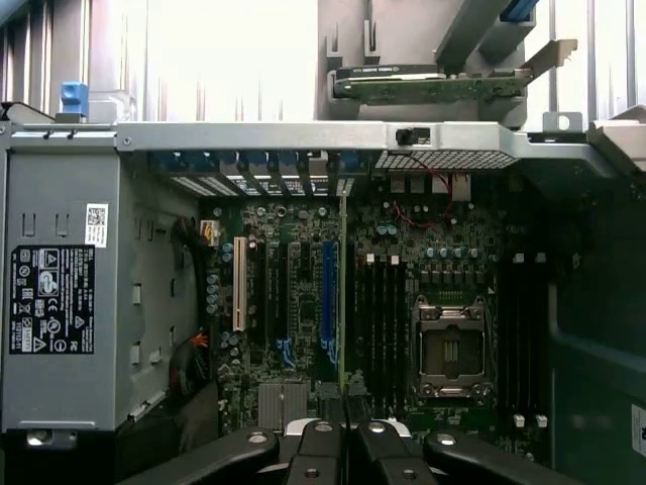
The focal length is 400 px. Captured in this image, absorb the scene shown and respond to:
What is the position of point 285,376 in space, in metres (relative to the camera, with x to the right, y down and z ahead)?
(-0.035, 0.122, 0.374)

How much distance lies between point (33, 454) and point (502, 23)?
47.9cm

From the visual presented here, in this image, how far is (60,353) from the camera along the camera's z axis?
23.3cm

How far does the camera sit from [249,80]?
403mm

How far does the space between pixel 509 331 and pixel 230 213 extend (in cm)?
28.6

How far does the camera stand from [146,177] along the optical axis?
10.67 inches

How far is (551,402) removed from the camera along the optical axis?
364 millimetres

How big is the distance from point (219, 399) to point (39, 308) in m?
0.191

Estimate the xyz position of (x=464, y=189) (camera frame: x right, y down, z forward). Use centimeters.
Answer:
(12.6, -5.1, 35.0)

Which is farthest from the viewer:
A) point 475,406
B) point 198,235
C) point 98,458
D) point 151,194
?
point 475,406

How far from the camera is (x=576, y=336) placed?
333mm

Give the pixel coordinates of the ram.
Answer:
(343, 302)

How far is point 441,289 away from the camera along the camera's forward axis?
1.231 ft

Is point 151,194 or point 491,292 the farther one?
point 491,292

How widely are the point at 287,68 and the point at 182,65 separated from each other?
0.108 m

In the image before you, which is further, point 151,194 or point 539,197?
point 539,197

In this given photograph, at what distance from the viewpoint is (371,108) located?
1.296 feet

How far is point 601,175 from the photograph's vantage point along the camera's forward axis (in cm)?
24.6
